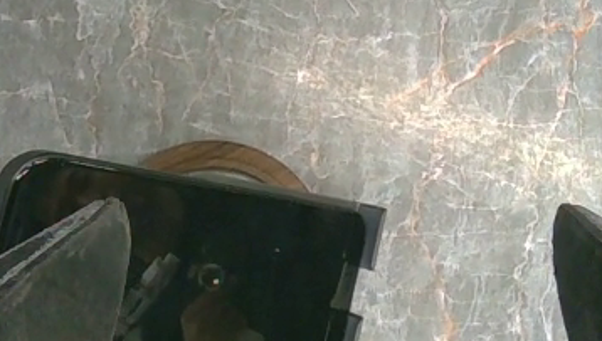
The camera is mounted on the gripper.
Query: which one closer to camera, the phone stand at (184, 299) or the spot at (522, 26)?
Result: The closer one is the phone stand at (184, 299).
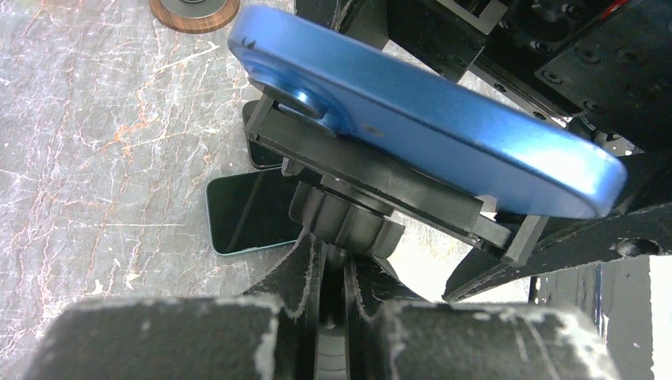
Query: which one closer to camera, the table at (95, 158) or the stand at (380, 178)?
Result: The closer one is the stand.
